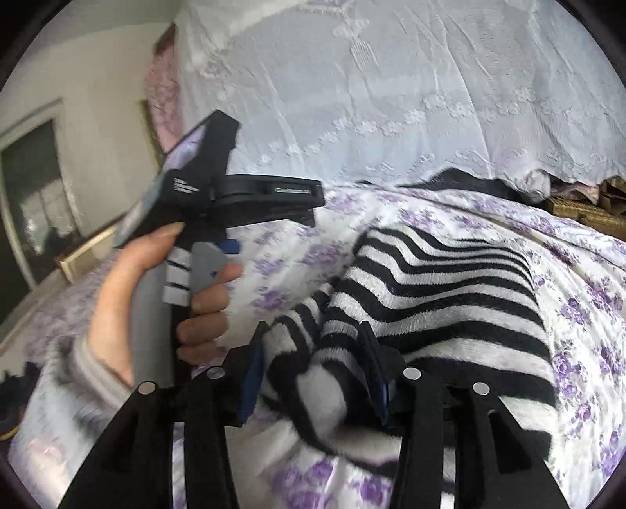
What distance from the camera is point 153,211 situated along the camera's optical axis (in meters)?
0.106

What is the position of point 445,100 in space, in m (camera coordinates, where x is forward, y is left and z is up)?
(0.369, -0.283, 0.358)

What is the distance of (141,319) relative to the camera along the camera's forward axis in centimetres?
10.5

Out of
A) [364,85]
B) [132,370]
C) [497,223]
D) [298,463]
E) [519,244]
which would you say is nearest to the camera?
[132,370]

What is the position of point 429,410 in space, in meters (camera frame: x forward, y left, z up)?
(0.056, -0.034, -0.043)

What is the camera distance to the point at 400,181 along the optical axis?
1.758ft

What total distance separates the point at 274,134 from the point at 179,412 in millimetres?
710

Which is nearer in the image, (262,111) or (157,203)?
(157,203)

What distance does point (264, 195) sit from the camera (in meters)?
0.143

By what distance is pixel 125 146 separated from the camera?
3.383 ft

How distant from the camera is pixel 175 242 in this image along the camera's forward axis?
12.4cm

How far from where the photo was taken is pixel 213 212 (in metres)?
0.124

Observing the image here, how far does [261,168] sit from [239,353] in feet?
2.327

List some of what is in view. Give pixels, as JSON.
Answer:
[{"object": "dark doorway", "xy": [36, 195]}, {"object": "black-and-white striped knit garment", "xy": [449, 282]}, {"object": "purple-flowered bedsheet", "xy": [587, 313]}]

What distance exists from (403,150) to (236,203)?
50.1 cm

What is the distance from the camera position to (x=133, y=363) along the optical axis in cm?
9.7

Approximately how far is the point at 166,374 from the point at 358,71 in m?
0.635

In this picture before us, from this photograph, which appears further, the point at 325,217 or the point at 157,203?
the point at 325,217
